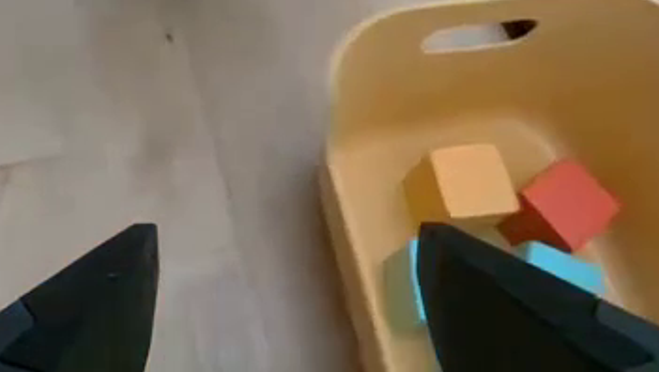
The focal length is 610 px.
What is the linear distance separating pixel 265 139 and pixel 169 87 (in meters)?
0.050

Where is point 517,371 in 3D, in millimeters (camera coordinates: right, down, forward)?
(22, 23, 81)

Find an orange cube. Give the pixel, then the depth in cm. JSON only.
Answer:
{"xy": [464, 183], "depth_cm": 24.8}

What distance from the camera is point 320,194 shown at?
263 mm

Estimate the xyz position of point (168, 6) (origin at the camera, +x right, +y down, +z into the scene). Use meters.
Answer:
(-0.078, -0.087, 0.282)

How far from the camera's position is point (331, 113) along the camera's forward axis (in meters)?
0.202

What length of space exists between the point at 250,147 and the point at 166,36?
0.224 feet

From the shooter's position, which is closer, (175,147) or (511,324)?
(511,324)

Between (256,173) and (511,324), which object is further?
(256,173)

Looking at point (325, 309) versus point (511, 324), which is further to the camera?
point (325, 309)

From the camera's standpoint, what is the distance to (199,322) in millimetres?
235

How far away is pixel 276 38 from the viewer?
11.44 inches

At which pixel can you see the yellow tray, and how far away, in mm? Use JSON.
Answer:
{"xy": [601, 51], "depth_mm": 257}

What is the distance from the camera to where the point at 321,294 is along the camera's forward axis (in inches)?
9.91

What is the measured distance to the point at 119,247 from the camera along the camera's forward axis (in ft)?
0.304

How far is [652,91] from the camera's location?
0.254 meters

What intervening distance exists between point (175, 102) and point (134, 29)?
0.143ft

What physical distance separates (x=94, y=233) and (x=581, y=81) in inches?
8.26

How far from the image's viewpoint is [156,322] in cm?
23.1

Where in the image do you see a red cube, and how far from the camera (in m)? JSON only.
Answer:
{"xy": [564, 203], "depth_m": 0.255}
